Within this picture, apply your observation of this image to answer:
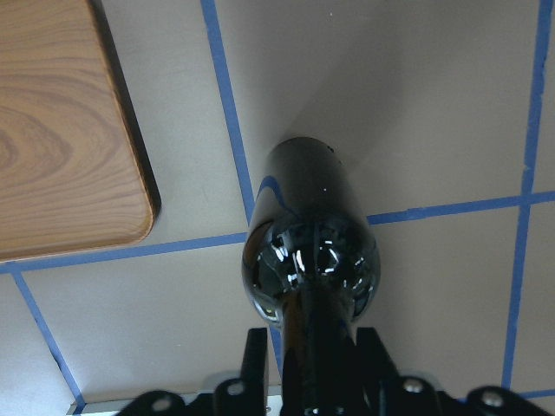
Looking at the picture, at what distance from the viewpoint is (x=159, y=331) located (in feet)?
1.383

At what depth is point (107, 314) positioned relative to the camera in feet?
1.356

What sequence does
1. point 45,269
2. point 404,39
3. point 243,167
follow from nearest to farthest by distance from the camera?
point 404,39 < point 243,167 < point 45,269

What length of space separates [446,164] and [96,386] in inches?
17.31

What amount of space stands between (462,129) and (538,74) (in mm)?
66

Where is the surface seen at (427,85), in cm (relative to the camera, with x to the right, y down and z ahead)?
(11.5, -9.7, 31.3)

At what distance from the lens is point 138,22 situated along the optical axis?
0.979ft

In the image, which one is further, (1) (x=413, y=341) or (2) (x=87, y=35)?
(1) (x=413, y=341)

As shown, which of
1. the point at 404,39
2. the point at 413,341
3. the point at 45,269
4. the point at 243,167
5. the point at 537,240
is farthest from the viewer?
the point at 413,341

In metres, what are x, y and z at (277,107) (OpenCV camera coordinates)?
(-0.002, -0.082, 0.323)

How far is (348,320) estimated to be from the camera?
0.550 feet

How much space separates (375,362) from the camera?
5.08 inches

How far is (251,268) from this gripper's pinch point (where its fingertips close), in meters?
0.058

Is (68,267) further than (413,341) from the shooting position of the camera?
No

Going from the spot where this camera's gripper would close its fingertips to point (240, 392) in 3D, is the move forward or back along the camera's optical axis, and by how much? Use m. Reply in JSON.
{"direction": "back", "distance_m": 0.049}

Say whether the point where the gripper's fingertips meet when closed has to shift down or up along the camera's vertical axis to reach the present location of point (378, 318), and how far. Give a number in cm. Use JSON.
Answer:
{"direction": "down", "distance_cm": 5.3}

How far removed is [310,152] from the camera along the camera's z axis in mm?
301

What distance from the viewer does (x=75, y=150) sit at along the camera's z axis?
0.338 m

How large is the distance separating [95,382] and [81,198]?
231 mm

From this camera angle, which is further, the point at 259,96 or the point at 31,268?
the point at 31,268

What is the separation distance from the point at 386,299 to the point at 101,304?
286 millimetres

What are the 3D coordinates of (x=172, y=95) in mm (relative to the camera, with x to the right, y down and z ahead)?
(-86, -91, 320)

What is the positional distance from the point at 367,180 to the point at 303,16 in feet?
0.462

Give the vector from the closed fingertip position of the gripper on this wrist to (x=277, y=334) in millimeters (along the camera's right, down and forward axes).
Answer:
(-15, 73, 259)

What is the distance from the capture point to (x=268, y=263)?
19.5 centimetres

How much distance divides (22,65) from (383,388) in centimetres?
34.3

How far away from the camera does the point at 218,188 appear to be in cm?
35.3
